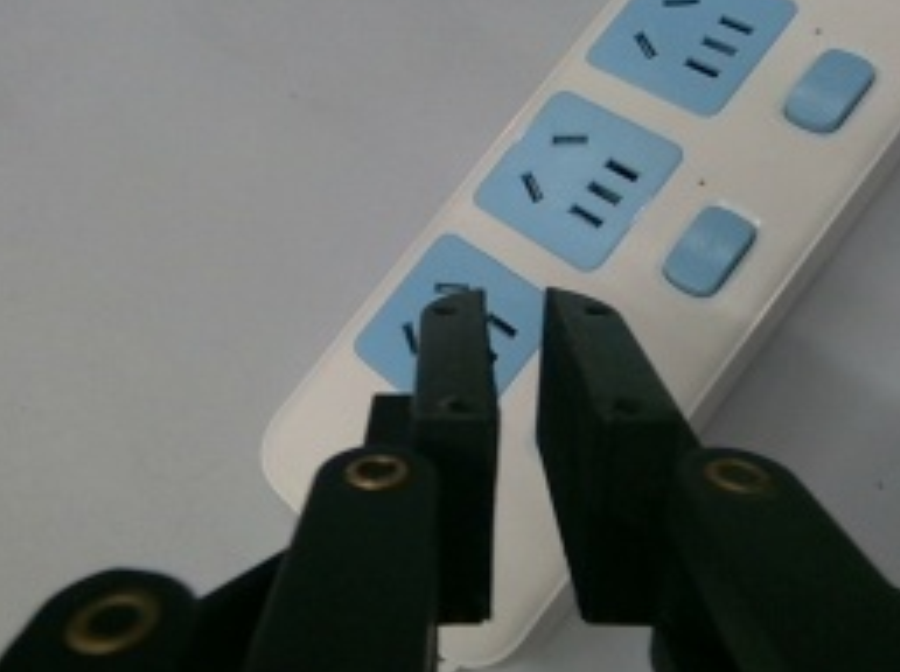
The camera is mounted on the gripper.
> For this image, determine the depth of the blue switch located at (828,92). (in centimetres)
15 centimetres
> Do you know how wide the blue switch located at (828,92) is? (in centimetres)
1 centimetre
